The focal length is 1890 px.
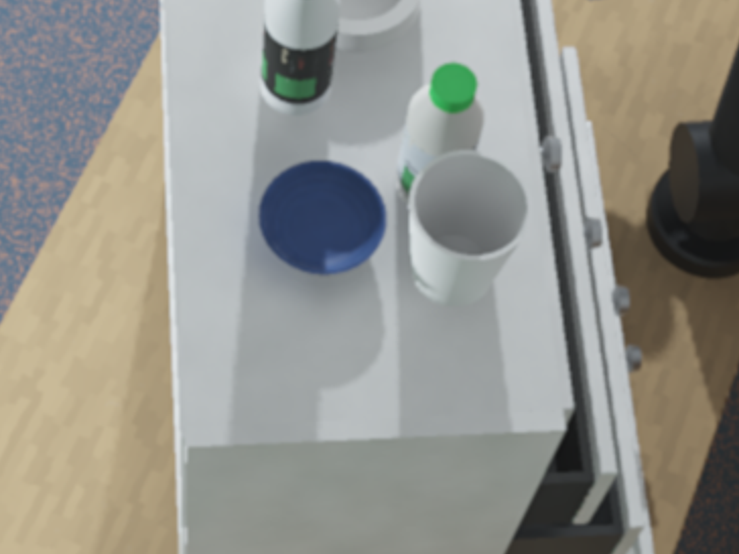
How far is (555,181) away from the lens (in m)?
1.519

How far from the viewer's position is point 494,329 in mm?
1266

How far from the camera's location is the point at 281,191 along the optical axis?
1283 mm

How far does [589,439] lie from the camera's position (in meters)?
1.425

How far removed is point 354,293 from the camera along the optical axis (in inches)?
49.95

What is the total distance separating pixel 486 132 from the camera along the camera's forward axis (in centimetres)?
133.1

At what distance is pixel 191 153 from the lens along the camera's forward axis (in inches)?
51.35
